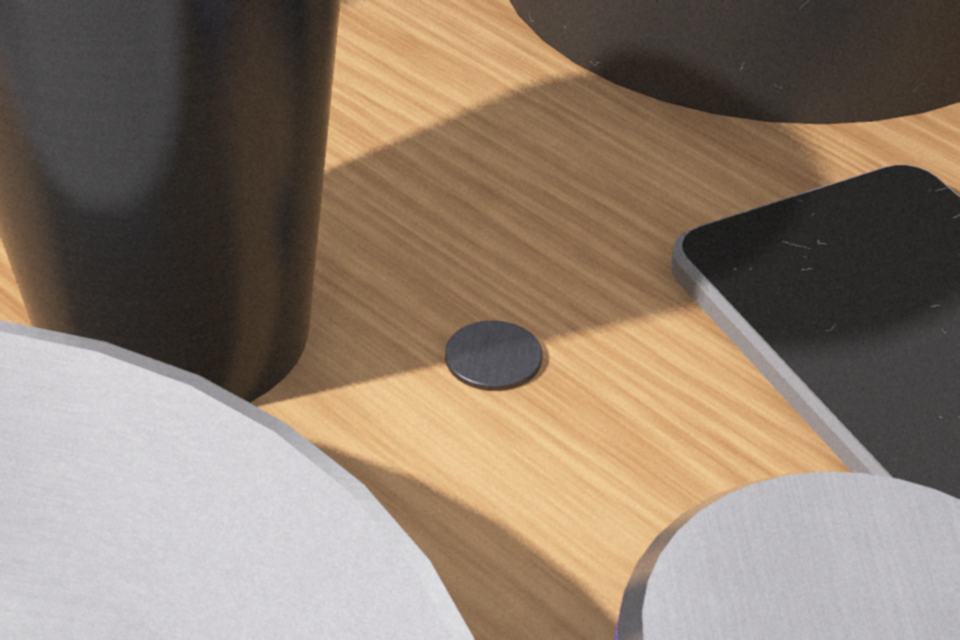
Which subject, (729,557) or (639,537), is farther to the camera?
(639,537)

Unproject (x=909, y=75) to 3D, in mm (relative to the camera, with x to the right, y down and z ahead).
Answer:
(112, -64, 477)

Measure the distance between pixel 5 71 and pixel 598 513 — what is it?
5.77 inches

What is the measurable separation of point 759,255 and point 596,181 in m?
0.05

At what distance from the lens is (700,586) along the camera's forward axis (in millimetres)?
316

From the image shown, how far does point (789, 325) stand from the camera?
409mm

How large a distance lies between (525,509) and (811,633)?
0.274 feet

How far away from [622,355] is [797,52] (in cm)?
10.6

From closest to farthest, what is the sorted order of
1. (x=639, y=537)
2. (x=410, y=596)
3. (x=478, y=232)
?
1. (x=410, y=596)
2. (x=639, y=537)
3. (x=478, y=232)

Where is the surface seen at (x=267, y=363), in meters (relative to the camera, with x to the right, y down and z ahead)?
(-0.046, 0.009, 0.395)

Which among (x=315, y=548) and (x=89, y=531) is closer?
(x=315, y=548)

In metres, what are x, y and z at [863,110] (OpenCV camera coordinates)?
(0.101, -0.055, 0.481)

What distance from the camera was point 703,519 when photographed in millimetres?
328

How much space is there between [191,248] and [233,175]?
0.061 ft

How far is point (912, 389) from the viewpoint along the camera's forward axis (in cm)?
39.4

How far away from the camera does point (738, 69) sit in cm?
47.4

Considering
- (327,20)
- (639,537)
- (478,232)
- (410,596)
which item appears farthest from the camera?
(478,232)

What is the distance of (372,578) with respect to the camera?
12.29 inches

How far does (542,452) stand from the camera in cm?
38.9

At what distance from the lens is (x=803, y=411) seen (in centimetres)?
39.5

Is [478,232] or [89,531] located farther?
[478,232]

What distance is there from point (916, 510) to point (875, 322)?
8.7 centimetres

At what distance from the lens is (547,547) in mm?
369
